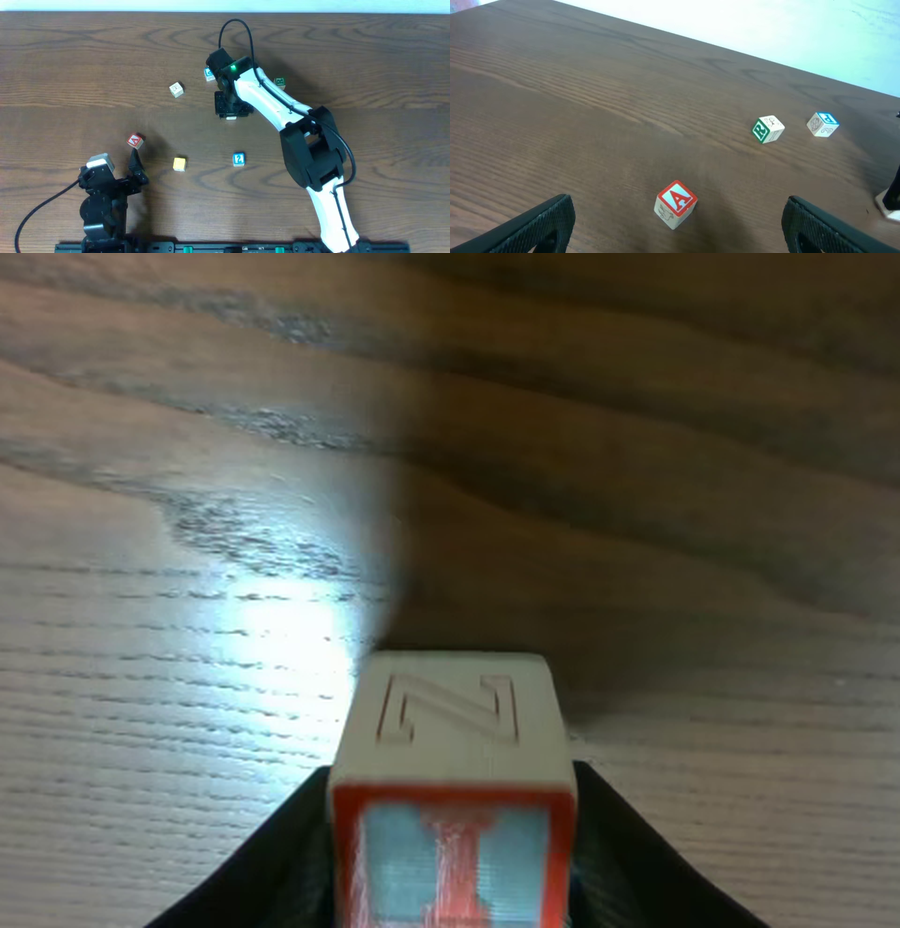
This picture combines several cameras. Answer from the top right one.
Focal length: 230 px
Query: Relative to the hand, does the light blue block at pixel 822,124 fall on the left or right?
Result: Right
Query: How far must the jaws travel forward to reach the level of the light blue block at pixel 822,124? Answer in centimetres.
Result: Approx. 26.0 cm
